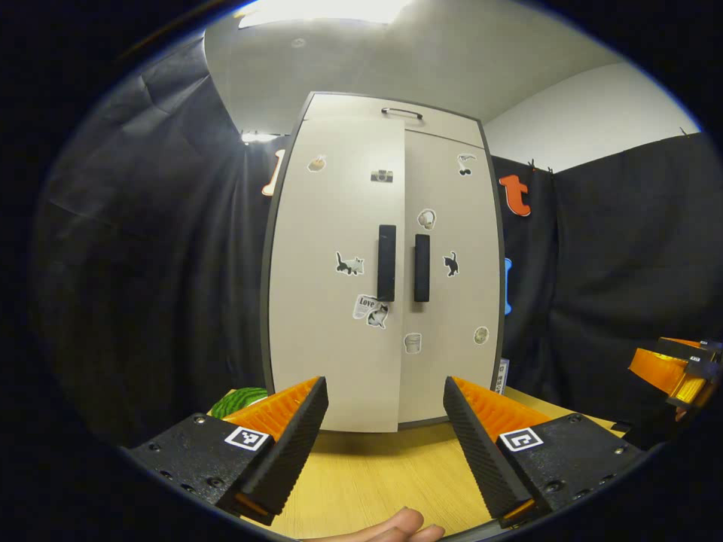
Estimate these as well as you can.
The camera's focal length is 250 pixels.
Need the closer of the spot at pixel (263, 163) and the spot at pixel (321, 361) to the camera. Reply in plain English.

The spot at pixel (321, 361), by the look of it.

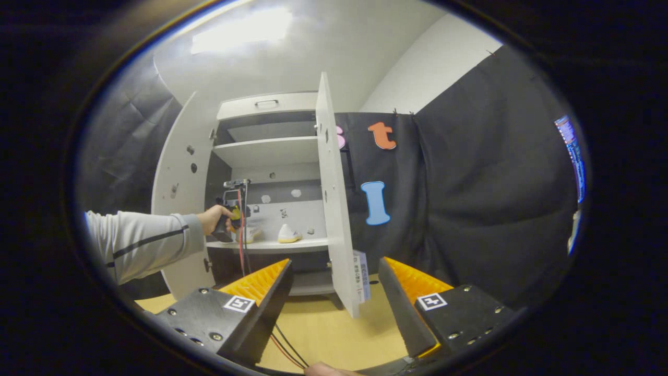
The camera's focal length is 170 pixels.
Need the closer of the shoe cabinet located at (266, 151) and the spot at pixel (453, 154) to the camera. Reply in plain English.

The shoe cabinet located at (266, 151), by the look of it.

